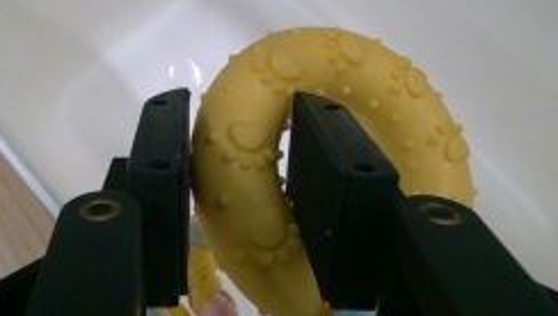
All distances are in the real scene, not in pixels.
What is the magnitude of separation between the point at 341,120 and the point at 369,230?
2.1 centimetres

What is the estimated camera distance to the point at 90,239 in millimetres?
63

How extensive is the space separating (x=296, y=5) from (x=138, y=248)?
0.237m

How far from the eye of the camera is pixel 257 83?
100 mm

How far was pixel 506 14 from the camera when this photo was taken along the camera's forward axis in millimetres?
213

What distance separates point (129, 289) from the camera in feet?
0.183

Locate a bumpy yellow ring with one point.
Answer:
(378, 83)

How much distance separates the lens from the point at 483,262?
66 mm

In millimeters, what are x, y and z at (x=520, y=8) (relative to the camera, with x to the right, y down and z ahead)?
(94, -59, 208)

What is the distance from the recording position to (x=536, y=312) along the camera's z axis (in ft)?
0.196

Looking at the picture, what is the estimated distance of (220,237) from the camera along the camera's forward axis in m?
0.096

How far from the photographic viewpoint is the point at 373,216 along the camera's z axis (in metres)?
0.078

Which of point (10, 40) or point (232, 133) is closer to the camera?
point (232, 133)

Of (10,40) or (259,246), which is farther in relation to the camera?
(10,40)

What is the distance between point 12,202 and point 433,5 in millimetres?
219

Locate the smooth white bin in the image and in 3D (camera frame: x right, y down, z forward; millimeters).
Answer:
[515,14], at (93, -58, 211)

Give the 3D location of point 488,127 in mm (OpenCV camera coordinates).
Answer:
(100, -16, 260)

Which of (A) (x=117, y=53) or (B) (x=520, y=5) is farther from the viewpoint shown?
(A) (x=117, y=53)
